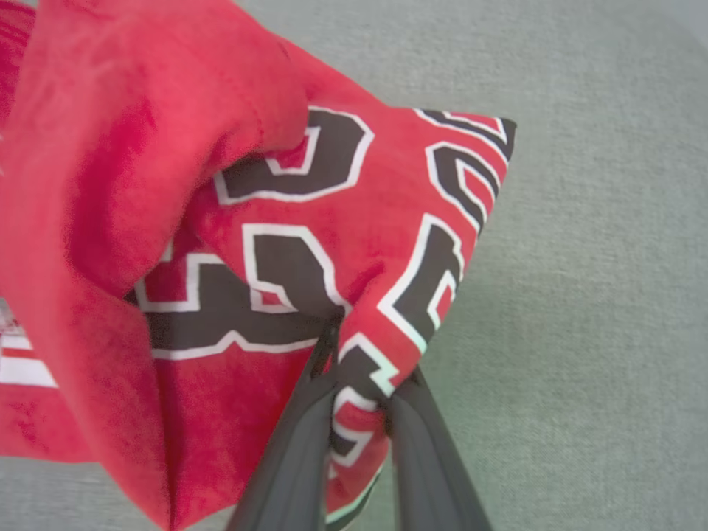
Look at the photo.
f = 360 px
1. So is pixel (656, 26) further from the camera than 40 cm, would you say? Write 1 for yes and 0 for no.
0
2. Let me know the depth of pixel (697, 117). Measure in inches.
7.3 in
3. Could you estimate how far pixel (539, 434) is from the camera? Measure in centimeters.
14.8 cm
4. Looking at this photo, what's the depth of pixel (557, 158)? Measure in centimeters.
17.4 cm
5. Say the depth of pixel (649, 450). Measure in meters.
0.150 m
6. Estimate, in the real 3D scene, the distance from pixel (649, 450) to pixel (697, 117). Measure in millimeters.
174 mm
